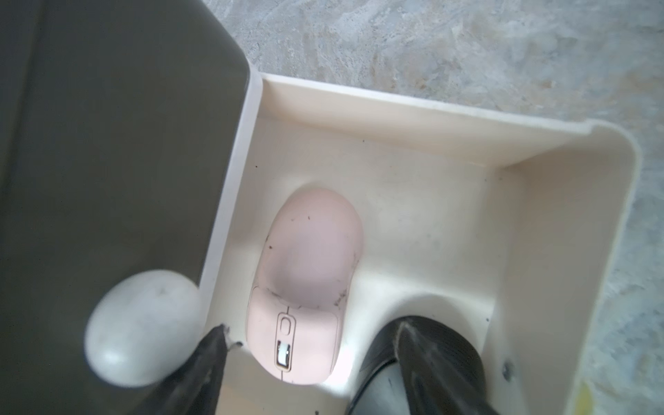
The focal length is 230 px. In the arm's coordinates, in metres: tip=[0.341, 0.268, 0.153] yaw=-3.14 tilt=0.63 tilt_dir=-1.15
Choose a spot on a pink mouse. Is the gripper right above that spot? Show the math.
Pink mouse: pixel (277, 342)
Where the gripper would land: (345, 301)
Offset right in the image: about -0.037 m
Offset up in the image: about -0.020 m
Image right, in the arm's axes = (cos(yaw), sin(yaw)) = (cos(-3.14), sin(-3.14)) = (-1.000, -0.002)
Image up, in the arm's axes = (-sin(yaw), cos(yaw)) = (0.002, -1.000)
Move = offset right * image right + offset up * image up = -0.037 * (-1.000, -0.002) + (-0.020) * (0.002, -1.000) = (0.037, 0.020) m
New position = tip + move = (0.341, 0.268) + (0.037, 0.020) = (0.378, 0.288) m
Distance to move = sqrt(0.037^2 + 0.020^2) = 0.042 m
Lined up (within 0.02 m)? 0.042 >= 0.02, so no
